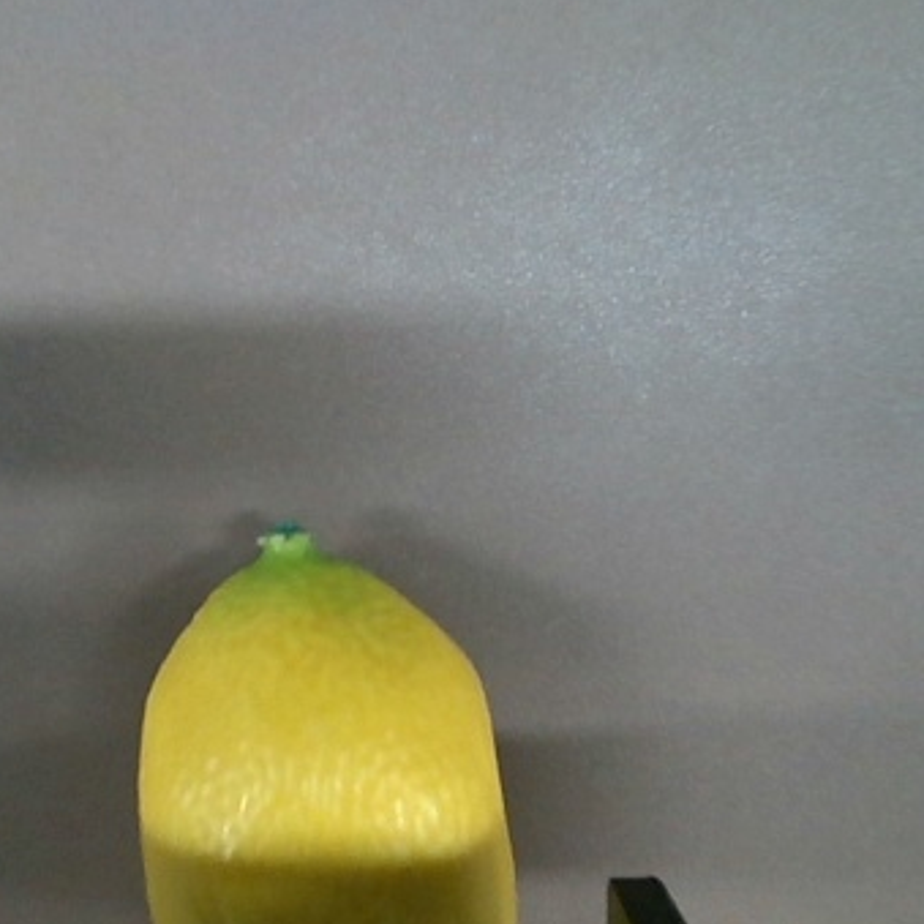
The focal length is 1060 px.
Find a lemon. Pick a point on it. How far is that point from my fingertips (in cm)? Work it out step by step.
Where the fingertips would meet: at (299, 895), depth ~ 16.4 cm
Lemon: at (322, 821), depth ~ 13.9 cm
Ahead = object depth - fingertip depth = 13.9 - 16.4 = -2.5 cm
Right of the fingertips ~ 0.5 cm
Down from the fingertips ~ -1.9 cm
Distance = sqrt(ahead**2 + right**2 + down**2) = sqrt((-2.5)**2 + 0.5**2 + (-1.9)**2) = 3.2 cm
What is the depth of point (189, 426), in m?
0.18
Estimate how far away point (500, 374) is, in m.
0.18
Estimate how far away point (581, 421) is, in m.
0.18
